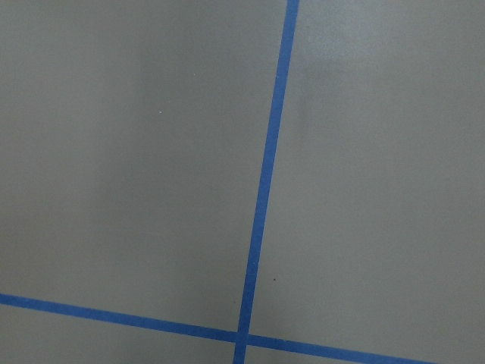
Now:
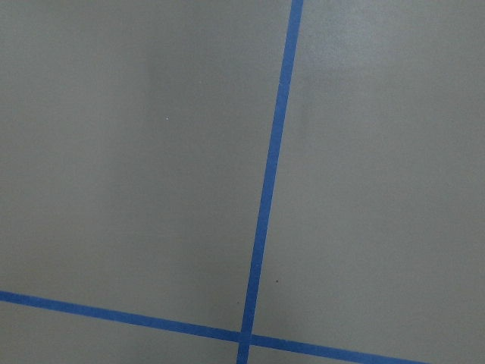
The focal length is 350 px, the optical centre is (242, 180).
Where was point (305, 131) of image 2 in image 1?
[302, 125]
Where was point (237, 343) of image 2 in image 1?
[233, 344]
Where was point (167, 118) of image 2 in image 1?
[160, 111]
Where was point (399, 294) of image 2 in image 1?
[400, 292]
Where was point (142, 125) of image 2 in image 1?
[135, 118]
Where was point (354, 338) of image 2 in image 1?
[353, 337]
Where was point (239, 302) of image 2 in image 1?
[235, 302]
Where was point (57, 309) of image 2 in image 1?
[46, 310]
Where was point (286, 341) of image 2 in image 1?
[284, 341]
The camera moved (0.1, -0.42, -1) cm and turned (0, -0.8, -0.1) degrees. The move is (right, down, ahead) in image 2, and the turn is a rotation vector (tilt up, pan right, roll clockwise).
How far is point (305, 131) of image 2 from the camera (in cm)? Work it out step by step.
Match in image 1: (302, 125)
Lens distortion: small
Corrected for the turn = (302, 125) rotated by (0, 0.8, 0.1) degrees = (307, 125)
Disparity in y = 125 − 131 = -6 px, too small to triangulate
Depth ≈ 31.6 cm
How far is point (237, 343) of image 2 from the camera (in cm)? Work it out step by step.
Match in image 1: (233, 344)
Lens distortion: small
Corrected for the turn = (233, 344) rotated by (0, 0.8, 0.1) degrees = (238, 344)
Disparity in x = 238 − 237 = 1 px, too small to triangulate
Depth ≈ 32.4 cm
